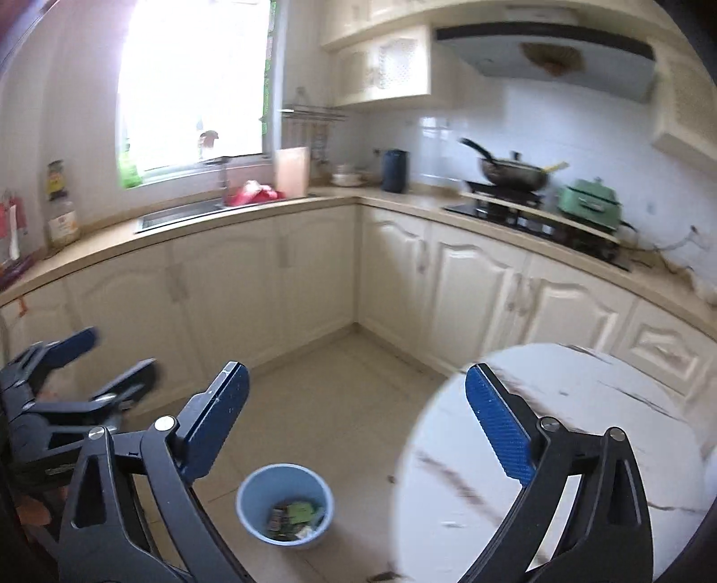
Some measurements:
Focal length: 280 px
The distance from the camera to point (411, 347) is 126.3 centimeters.
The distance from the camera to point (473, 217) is 89.5 centimeters.
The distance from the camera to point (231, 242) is 88.6 centimeters.
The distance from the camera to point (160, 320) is 78.6 centimeters.
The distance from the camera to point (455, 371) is 109.8 centimeters.
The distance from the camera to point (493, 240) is 81.2 centimeters.
